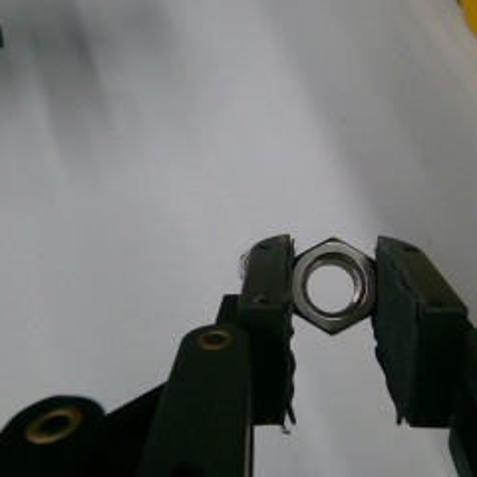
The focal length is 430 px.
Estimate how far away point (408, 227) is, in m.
0.24
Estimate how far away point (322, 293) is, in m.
0.23
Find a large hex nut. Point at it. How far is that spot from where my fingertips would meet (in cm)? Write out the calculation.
Where the fingertips would meet: at (323, 263), depth ≈ 11.2 cm
Large hex nut: at (332, 253), depth ≈ 10.5 cm
Forward = object depth − fingertip depth = 10.5 − 11.2 = -0.7 cm
Right of the fingertips ≈ 0.2 cm
Down from the fingertips ≈ -0.3 cm
Straight-line distance = √(forward² + right² + down²) = √((-0.7)² + 0.2² + (-0.3)²) = 0.8 cm
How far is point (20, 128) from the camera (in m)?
0.30
